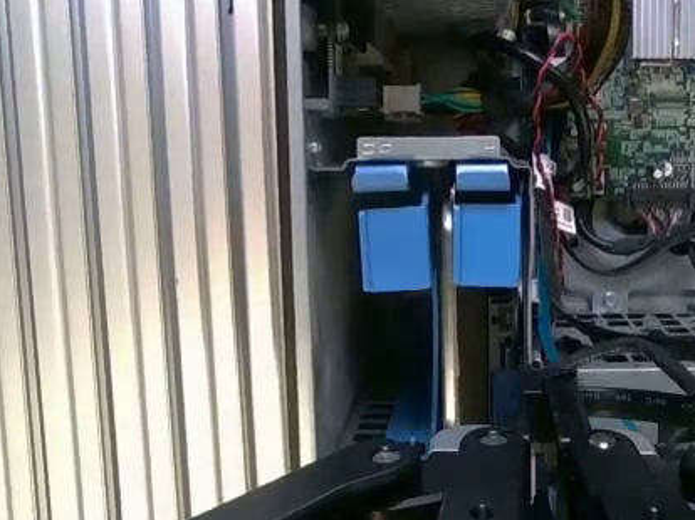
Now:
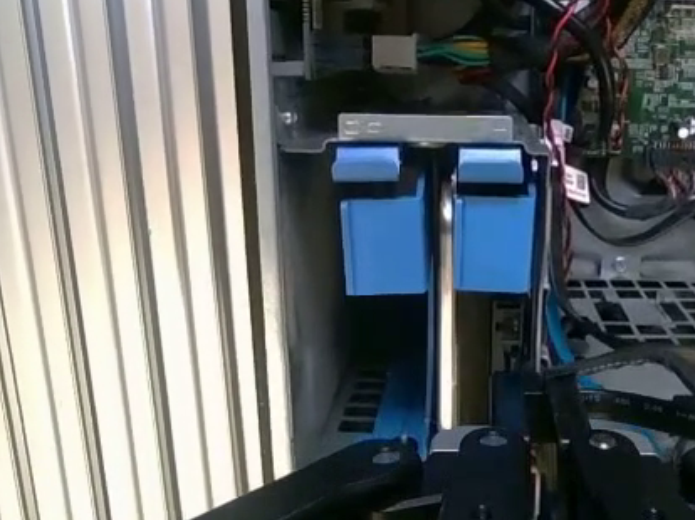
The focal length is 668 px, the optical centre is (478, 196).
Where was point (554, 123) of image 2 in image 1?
[542, 157]
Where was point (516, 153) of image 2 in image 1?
[503, 167]
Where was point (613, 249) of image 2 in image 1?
[602, 281]
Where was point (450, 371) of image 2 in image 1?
[453, 364]
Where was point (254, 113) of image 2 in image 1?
[290, 144]
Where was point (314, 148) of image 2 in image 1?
[337, 167]
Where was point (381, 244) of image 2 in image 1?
[393, 247]
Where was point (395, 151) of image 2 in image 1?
[403, 168]
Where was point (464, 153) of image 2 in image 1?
[460, 167]
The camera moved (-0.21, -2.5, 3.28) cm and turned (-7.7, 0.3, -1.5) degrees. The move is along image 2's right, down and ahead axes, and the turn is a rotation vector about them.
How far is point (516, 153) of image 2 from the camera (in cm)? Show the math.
Same point in image 1: (503, 167)
Lens distortion: small
With the camera's turn undone = (503, 167) rotated by (7.7, -0.3, 1.5) degrees = (502, 77)
Parallax in y = 77 - 153 = -76 px
Pixels from centre = 77 - 196 = -119 px
Depth = (focal length × move down - pixels from centre × move ahead) / parallax = (668 × (-2.5) - (-119) × 3.28) / (-76) = (-1670 - (-390.32)) / (-76) = -1279.68 / (-76) = 16.8 cm
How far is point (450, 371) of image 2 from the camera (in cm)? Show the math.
Same point in image 1: (453, 364)
Lens distortion: small
With the camera's turn undone = (453, 364) rotated by (7.7, -0.3, 1.5) degrees = (447, 270)
Parallax in y = 270 - 371 = -101 px
Pixels from centre = 270 - 196 = 74 px
Depth = (focal length × move down - pixels from centre × move ahead) / parallax = (668 × (-2.5) - 74 × 3.28) / (-101) = (-1670 - 242.72) / (-101) = -1912.72 / (-101) = 18.9 cm
